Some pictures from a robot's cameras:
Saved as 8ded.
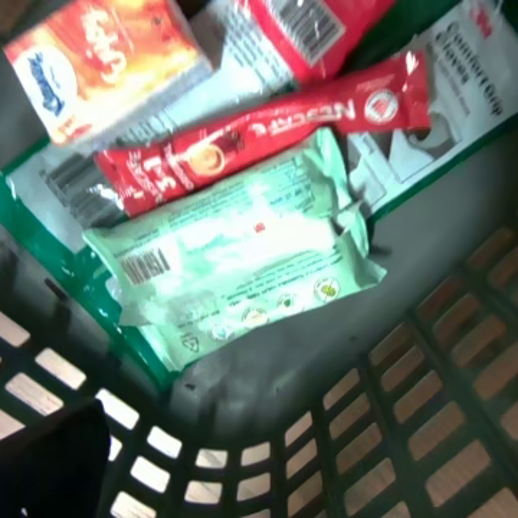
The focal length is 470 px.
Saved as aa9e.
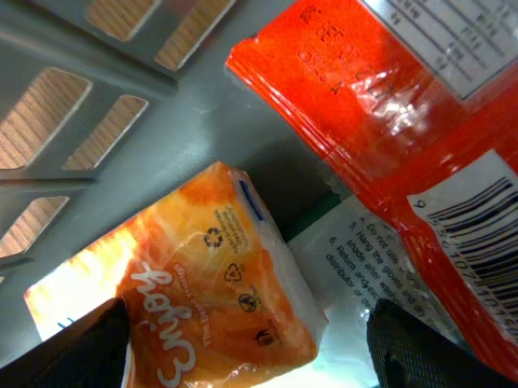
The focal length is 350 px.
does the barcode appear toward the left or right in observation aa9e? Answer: right
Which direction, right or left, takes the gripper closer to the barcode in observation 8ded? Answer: left
